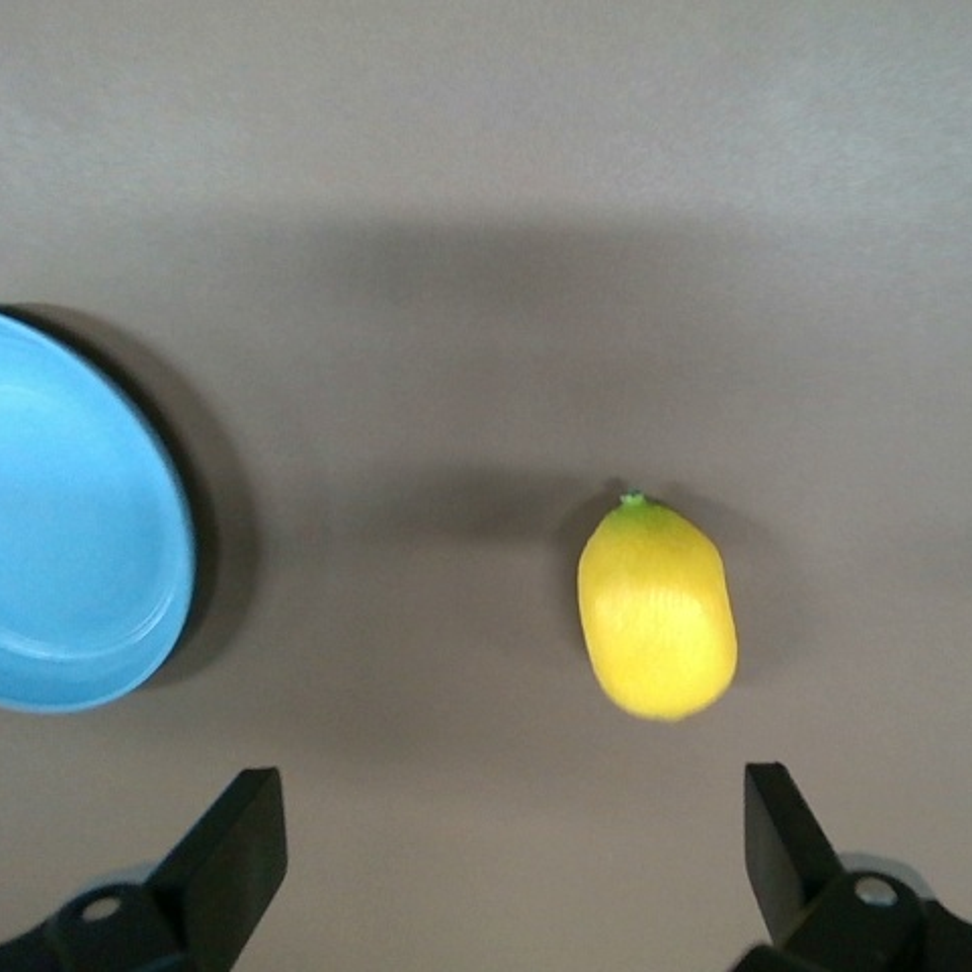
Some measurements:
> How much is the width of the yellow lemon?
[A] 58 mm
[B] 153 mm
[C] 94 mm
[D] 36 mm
[A] 58 mm
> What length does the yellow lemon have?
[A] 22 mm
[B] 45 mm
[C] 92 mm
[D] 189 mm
[C] 92 mm
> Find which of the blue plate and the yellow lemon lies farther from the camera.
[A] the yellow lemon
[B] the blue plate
[B] the blue plate
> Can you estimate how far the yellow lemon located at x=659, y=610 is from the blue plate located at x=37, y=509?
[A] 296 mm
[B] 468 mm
[A] 296 mm
